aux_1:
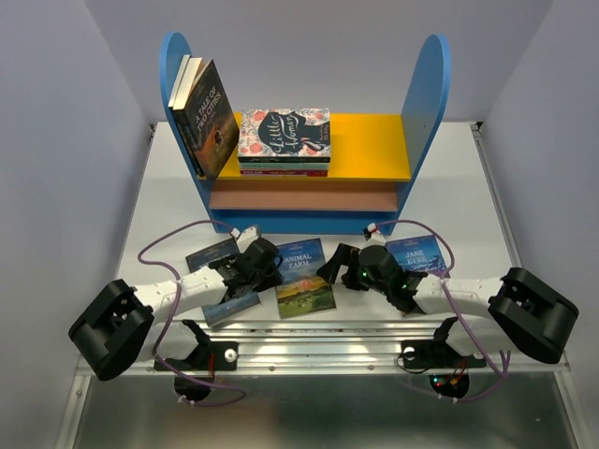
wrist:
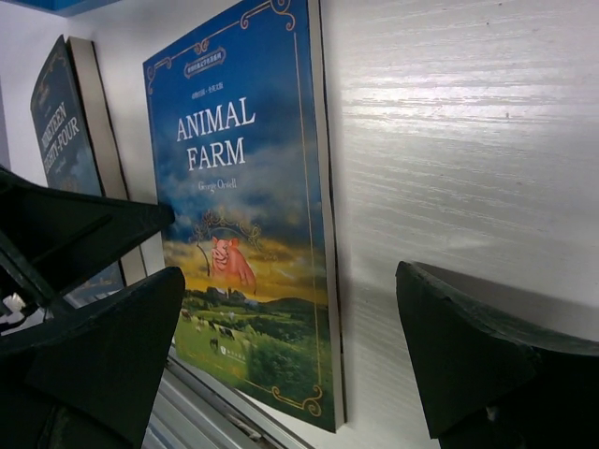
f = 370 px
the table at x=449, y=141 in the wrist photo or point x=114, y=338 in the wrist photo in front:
point x=114, y=338 in the wrist photo
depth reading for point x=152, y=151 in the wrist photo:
9.6 inches
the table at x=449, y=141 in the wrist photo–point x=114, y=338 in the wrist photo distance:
4.8 inches
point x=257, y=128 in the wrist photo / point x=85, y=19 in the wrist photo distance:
9.6 inches
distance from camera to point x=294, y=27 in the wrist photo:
6.2 inches
